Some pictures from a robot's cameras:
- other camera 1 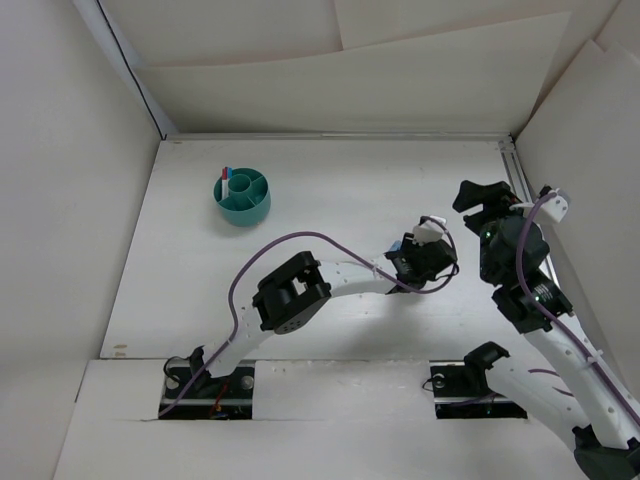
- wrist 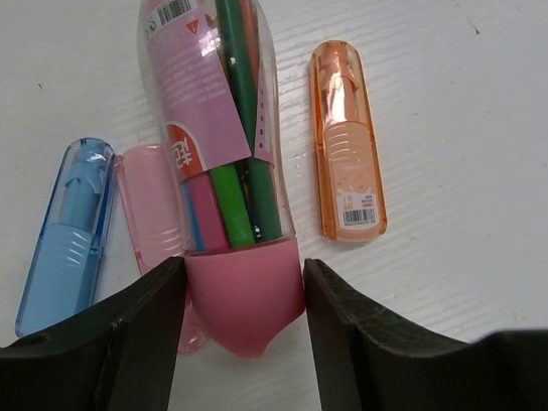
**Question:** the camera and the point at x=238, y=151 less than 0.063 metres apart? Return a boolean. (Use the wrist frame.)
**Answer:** false

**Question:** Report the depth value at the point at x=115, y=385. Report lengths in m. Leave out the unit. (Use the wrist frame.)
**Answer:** 0.074

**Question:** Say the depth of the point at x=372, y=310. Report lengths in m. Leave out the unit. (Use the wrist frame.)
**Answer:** 0.093

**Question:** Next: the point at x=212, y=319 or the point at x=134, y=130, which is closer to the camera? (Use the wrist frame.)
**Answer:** point at x=212, y=319

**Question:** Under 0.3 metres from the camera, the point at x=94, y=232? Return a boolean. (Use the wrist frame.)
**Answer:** true

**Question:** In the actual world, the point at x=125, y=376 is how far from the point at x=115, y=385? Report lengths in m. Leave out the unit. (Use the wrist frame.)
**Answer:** 0.005

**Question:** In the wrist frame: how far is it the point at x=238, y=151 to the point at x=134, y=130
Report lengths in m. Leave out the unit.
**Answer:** 0.065

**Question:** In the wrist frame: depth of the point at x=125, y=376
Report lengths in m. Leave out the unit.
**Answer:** 0.079

